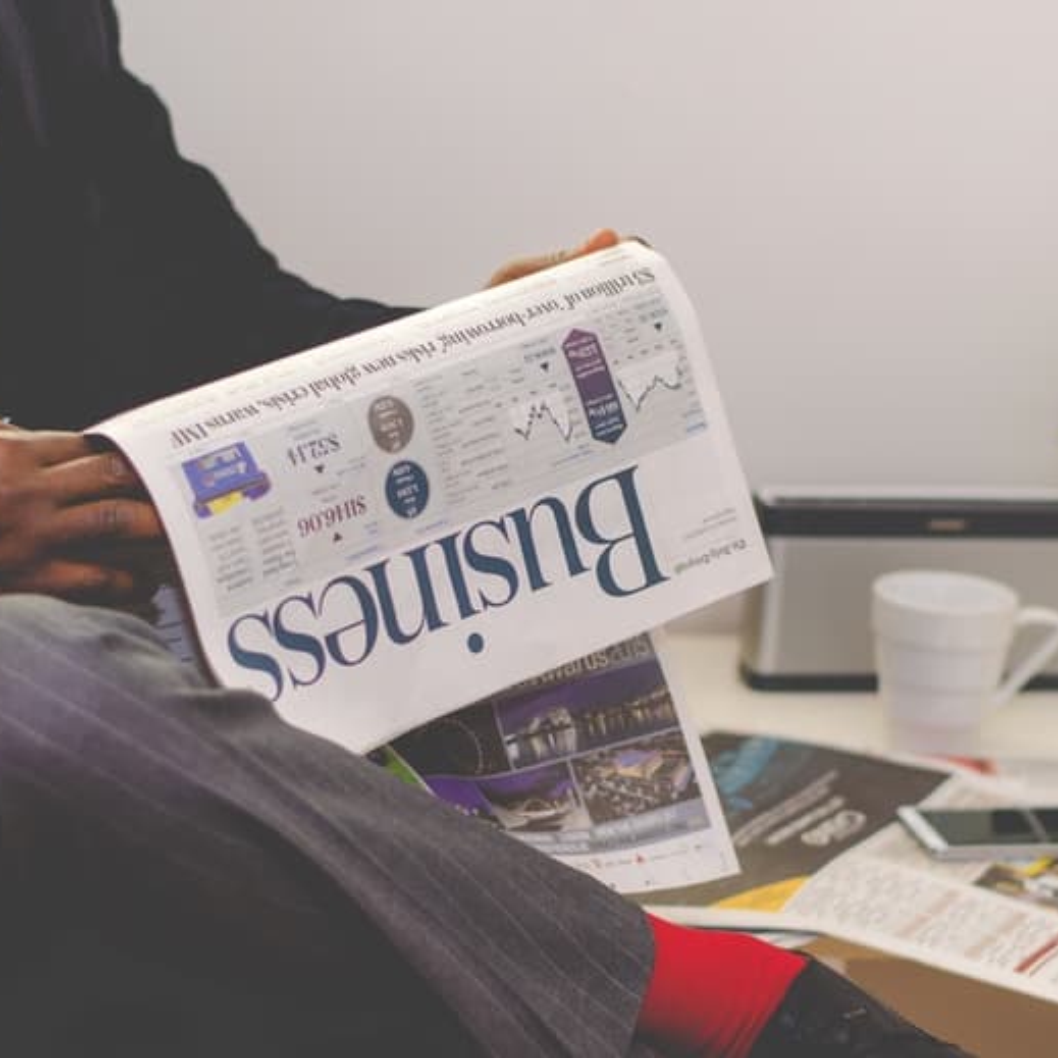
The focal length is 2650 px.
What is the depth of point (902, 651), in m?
1.721
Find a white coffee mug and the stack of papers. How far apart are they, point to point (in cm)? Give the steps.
White coffee mug: pixel (950, 653), depth ≈ 170.1 cm
Stack of papers: pixel (977, 904), depth ≈ 152.6 cm
Difference across the image ≈ 13.7 cm
Depth difference = 170.1 − 152.6 = 17.5 cm
Straight-line distance = √(difference across the image² + depth difference²) = √(13.7² + 17.5²) = 22.2 cm
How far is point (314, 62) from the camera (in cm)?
180.5
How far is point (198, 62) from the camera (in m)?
1.793
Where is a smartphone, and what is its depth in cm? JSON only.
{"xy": [1030, 832], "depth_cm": 159.7}
